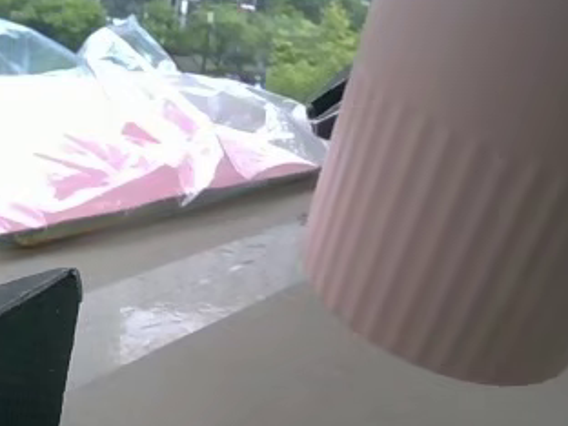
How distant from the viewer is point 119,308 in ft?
1.154

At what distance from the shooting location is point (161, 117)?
0.598 metres

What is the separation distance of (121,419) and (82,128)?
313 millimetres

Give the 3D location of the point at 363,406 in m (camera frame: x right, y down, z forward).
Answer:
(0.035, 0.085, 0.312)

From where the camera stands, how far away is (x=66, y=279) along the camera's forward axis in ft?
0.305

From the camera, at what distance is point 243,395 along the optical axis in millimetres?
304

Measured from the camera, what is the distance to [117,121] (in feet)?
1.869

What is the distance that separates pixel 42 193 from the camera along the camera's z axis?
0.425 metres

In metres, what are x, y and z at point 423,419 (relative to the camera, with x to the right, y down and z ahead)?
(0.060, 0.090, 0.309)

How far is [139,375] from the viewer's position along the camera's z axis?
0.302m

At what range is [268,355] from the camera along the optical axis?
338 mm

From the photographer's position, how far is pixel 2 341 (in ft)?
0.237

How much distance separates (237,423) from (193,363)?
0.144ft

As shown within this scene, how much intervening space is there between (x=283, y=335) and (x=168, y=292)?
6.7cm

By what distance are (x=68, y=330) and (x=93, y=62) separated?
0.613m

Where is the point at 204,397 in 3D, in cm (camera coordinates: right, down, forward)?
(-3.3, 7.7, 29.7)
